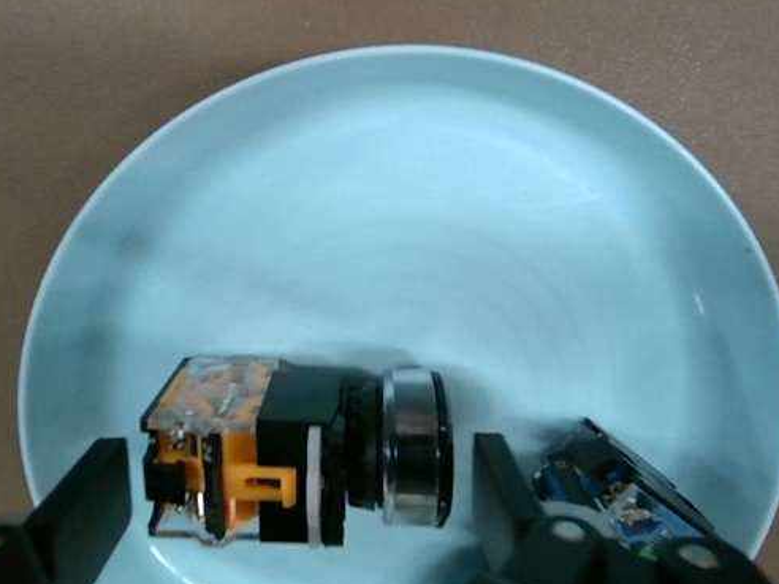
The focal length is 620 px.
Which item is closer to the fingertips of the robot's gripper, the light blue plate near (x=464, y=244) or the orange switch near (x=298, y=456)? orange switch
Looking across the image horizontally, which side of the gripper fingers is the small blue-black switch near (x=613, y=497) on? right
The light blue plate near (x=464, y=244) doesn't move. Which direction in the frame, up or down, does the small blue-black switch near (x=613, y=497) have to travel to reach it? up
